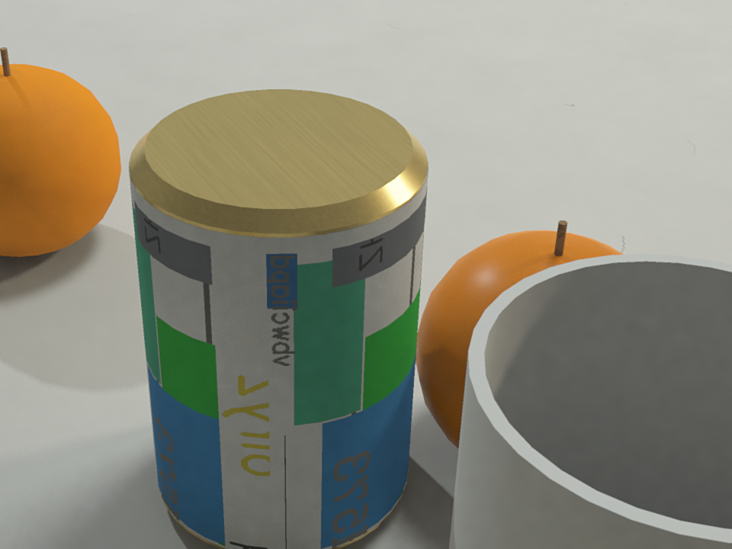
The range from the camera to the point at 474,416 is 20.8 centimetres.
Looking through the camera, the can at 280,313 is about 26.7 centimetres away.
The point at 517,546 is at a depth of 20.2 centimetres.
The camera's distance to the point at 292,287 comes out to 26.3 centimetres.
From where the picture was taken, the point at 104,76 is about 58.8 centimetres away.
Measured from the camera, the point at 629,307 is 25.3 centimetres away.
The direct distance between the can at 280,313 and the point at 629,307 works out to 7.9 centimetres.
The depth of the point at 367,151 is 28.2 centimetres.
